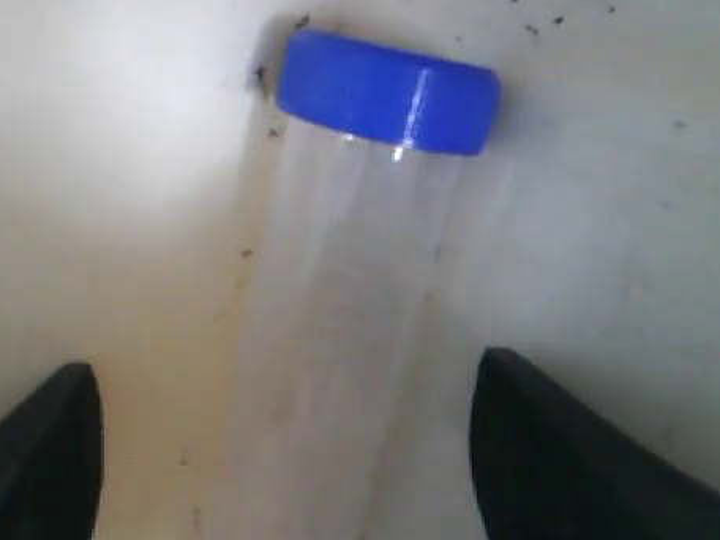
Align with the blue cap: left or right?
right

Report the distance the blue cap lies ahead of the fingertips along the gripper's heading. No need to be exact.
~9 millimeters

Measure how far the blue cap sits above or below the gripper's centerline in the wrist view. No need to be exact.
50 millimeters up

